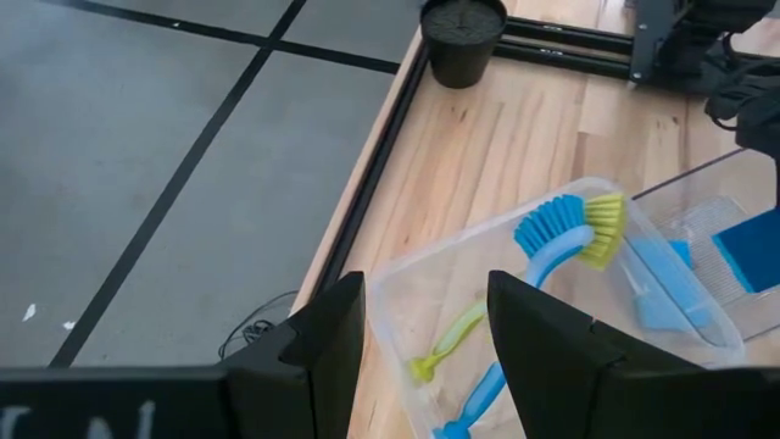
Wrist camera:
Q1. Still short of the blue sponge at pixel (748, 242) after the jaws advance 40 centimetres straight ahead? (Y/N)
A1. N

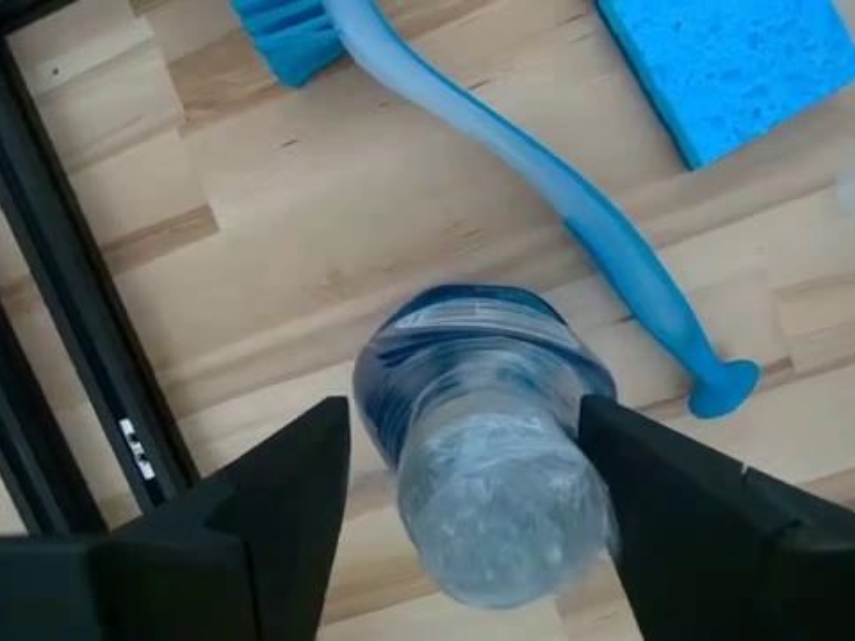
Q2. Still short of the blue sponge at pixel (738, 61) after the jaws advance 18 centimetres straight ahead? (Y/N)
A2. N

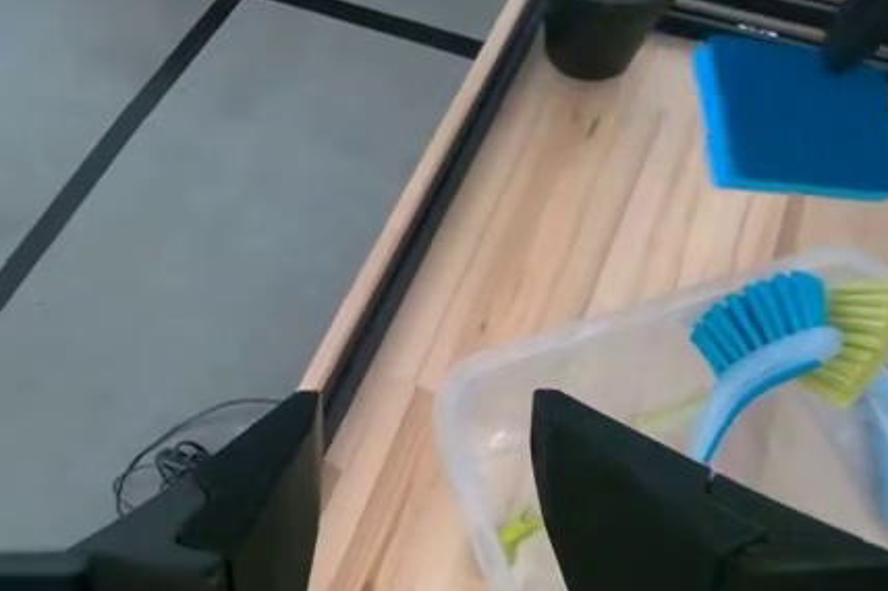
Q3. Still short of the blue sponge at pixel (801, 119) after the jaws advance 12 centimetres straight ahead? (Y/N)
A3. Y

